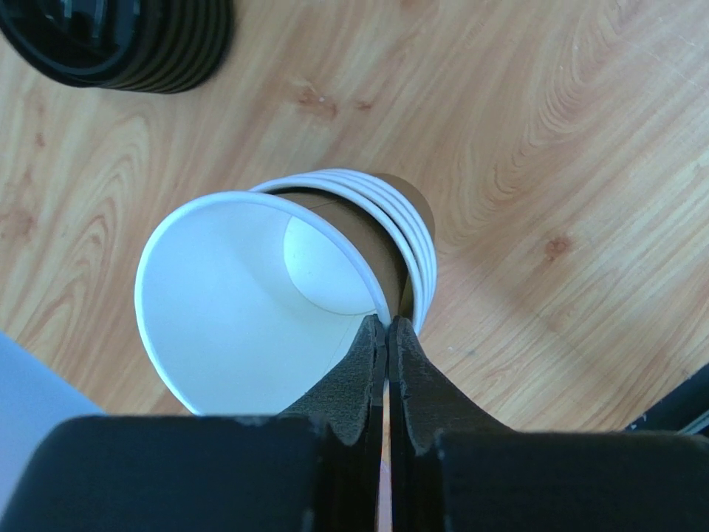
> Which is nearer to us in this shot, point (526, 333) or point (27, 492)?
point (27, 492)
> What is the direct line distance between point (526, 333) and point (625, 245)?
8.0 cm
> how far away is point (625, 245) from the camera in this shot
26.6 cm
> Less than 53 cm between the lens and point (580, 363)? Yes or no?
yes
> If you measured straight from point (457, 185) to point (639, 325) with a ruler, what would you get?
14.0 cm
> How far is point (639, 325) from where the picture was taken?
27.7 cm
> Give the depth of point (457, 185) relative to the camera.
28.4 cm
> What's the depth to point (562, 100)?
25.4 cm
